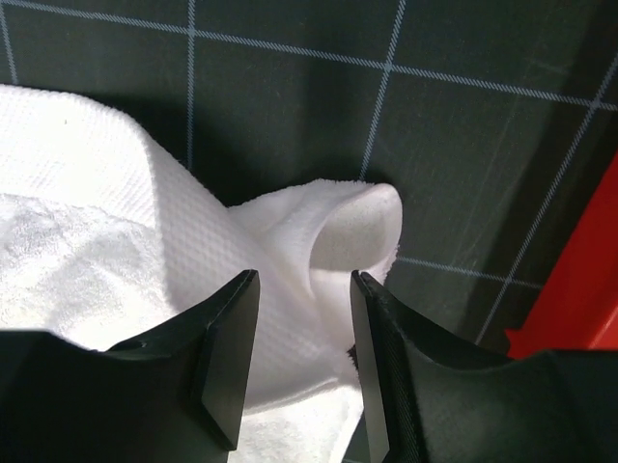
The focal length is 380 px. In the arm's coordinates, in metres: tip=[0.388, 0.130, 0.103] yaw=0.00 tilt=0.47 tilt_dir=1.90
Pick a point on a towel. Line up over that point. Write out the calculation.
Towel: pixel (117, 240)
Spot straight below the gripper: (319, 229)
Error right in the image ≈ -0.133 m
Error up in the image ≈ -0.028 m
Image right, in the arm's axes = (cos(yaw), sin(yaw)) = (cos(0.00), sin(0.00)) = (1.000, 0.000)
Image up, in the arm's axes = (-sin(yaw), cos(yaw)) = (0.000, 1.000)
Move = error right × image right + error up × image up = -0.133 × (1.000, 0.000) + (-0.028) × (0.000, 1.000) = (-0.133, -0.028) m
Goal = tip + move = (0.388, 0.130) + (-0.133, -0.028) = (0.255, 0.102) m
Distance to move = √((-0.133)² + (-0.028)²) = 0.136 m
Lined up before moving (within 0.02 m)? 0.136 ≥ 0.02, so no
